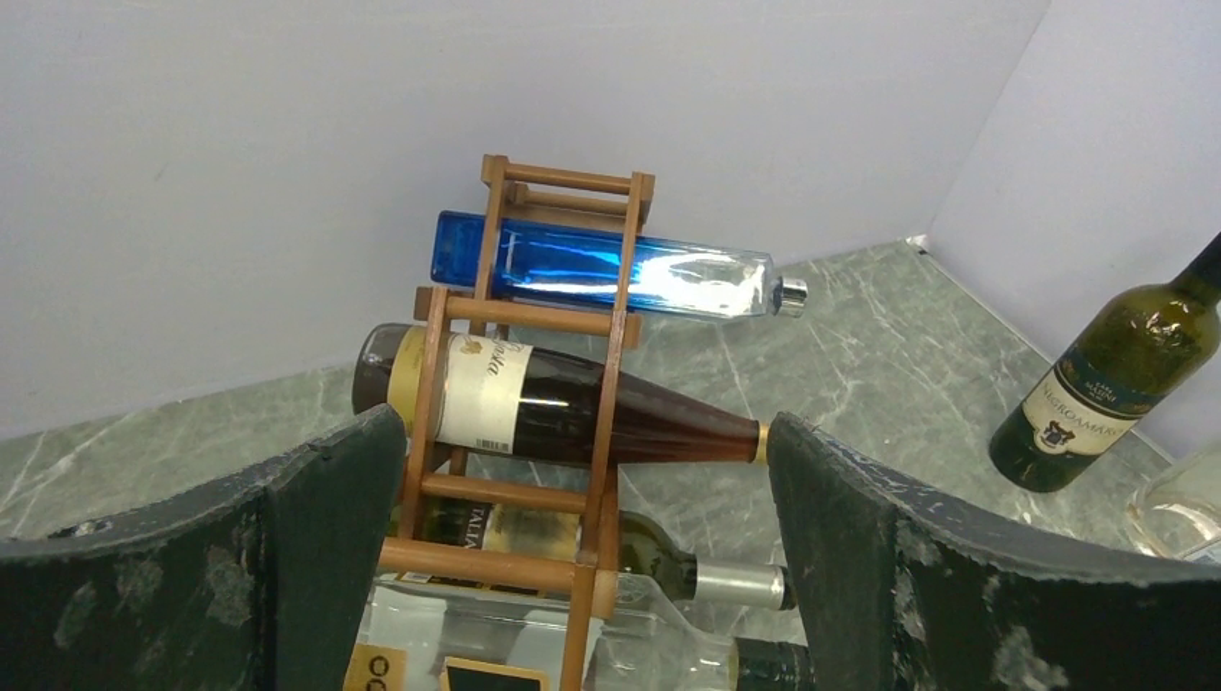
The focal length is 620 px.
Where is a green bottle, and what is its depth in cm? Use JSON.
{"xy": [468, 524], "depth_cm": 38.7}
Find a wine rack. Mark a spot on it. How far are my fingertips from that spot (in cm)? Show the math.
Where the fingertips would meet: at (583, 422), depth ≈ 14.9 cm
Wine rack: at (582, 576), depth ≈ 24.9 cm
Forward = object depth - fingertip depth = 24.9 - 14.9 = 10.0 cm
Right of the fingertips ≈ -0.5 cm
Down from the fingertips ≈ 7.4 cm
Straight-line distance = √(forward² + right² + down²) = √(10.0² + (-0.5)² + 7.4²) = 12.5 cm
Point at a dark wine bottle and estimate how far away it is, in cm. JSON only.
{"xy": [1151, 337], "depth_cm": 45.7}
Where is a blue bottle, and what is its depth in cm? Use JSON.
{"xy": [714, 284], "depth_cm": 50.9}
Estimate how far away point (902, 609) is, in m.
0.09
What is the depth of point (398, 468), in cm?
14.3
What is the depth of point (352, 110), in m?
0.48
